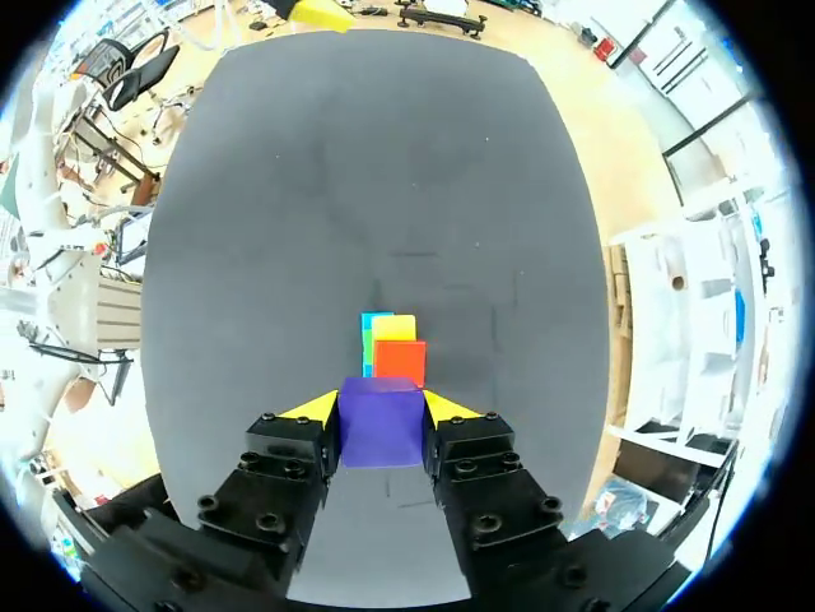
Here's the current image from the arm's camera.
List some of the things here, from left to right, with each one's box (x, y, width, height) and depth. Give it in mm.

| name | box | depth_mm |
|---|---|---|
| green block | [362, 329, 11, 36] | 240 |
| yellow cube | [372, 315, 44, 28] | 193 |
| red cube | [373, 340, 54, 48] | 187 |

